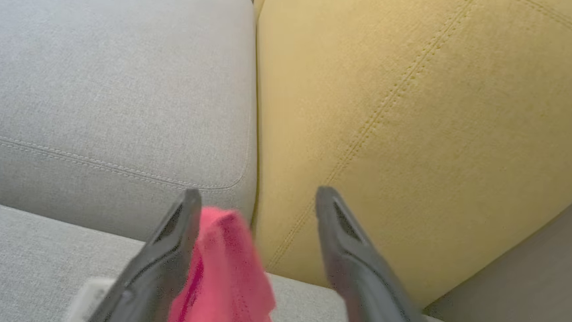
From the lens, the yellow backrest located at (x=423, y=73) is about thirty centimetres away.
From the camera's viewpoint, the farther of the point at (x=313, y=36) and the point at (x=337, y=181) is the point at (x=313, y=36).
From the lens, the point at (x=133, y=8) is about sixty-six centimetres away.
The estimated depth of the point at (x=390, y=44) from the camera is thirty-two centimetres.
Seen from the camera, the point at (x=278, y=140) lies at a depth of fifty centimetres.
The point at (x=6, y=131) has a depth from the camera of thirty-four centimetres.
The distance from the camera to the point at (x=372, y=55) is thirty-three centimetres.
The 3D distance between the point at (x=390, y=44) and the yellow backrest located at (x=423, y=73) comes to four centimetres.
